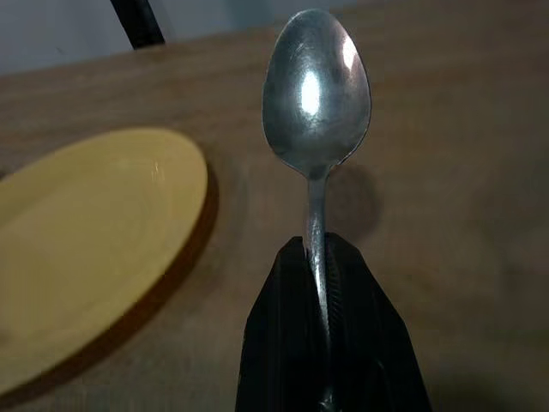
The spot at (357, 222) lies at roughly 14 centimeters from the camera.
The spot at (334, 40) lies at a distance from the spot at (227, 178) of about 9 centimeters.
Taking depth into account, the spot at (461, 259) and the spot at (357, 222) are 4 centimeters apart.
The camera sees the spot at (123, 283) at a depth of 15 centimeters.
